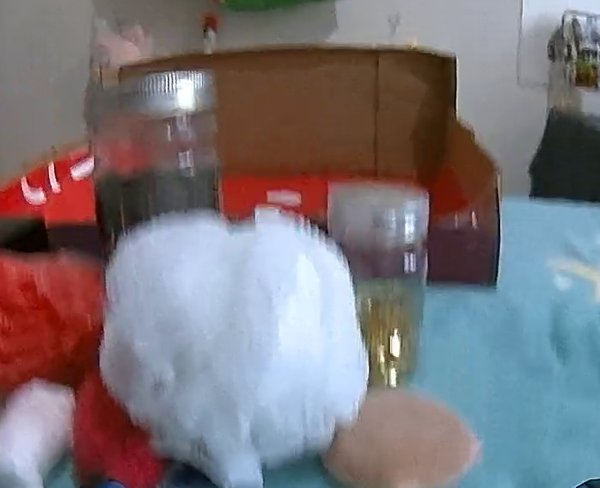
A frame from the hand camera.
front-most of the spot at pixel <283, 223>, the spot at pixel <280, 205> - the spot at pixel <283, 223>
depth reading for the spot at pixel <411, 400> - 18.8 cm
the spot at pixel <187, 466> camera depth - 15.9 cm
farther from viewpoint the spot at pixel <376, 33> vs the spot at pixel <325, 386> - the spot at pixel <376, 33>
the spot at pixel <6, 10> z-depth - 142.8 cm
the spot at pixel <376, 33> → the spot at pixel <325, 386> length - 132.3 cm
